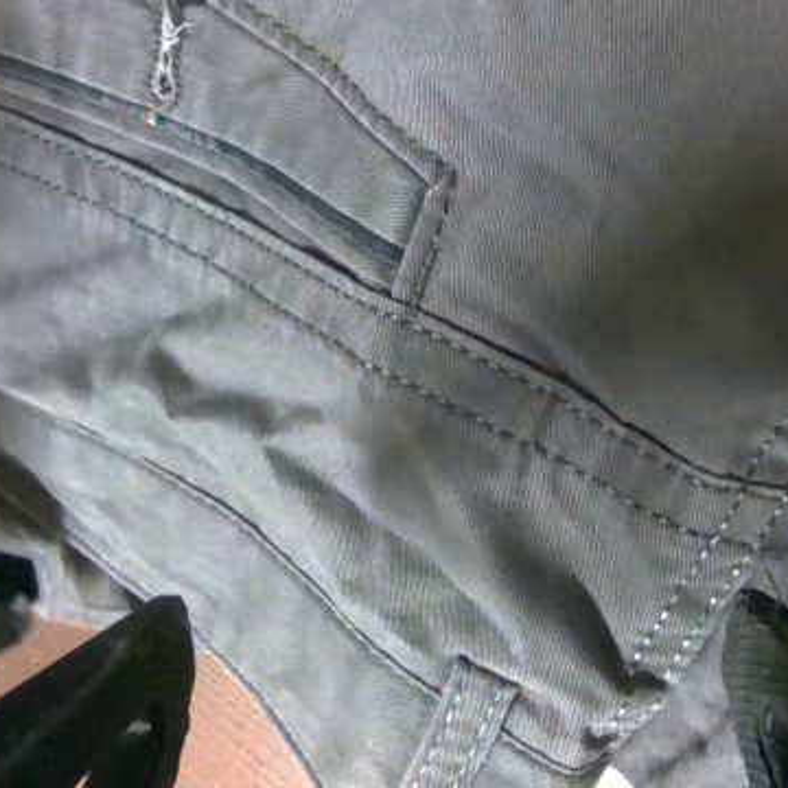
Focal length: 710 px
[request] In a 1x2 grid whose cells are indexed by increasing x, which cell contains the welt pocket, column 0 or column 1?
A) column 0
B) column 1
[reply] A) column 0
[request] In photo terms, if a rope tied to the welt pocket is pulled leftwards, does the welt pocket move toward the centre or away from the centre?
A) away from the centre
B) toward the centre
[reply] A) away from the centre
